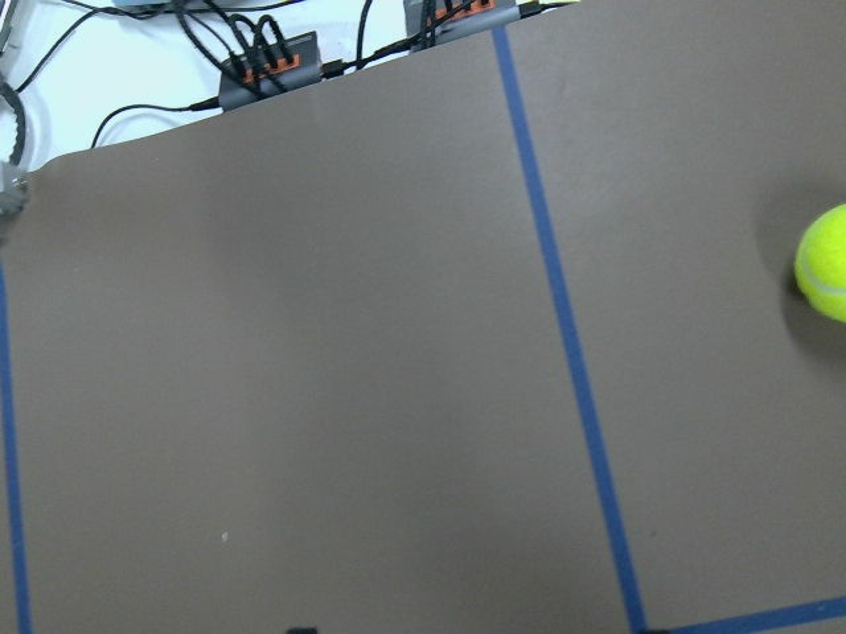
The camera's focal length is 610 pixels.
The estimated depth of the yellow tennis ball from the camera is 324 millimeters.
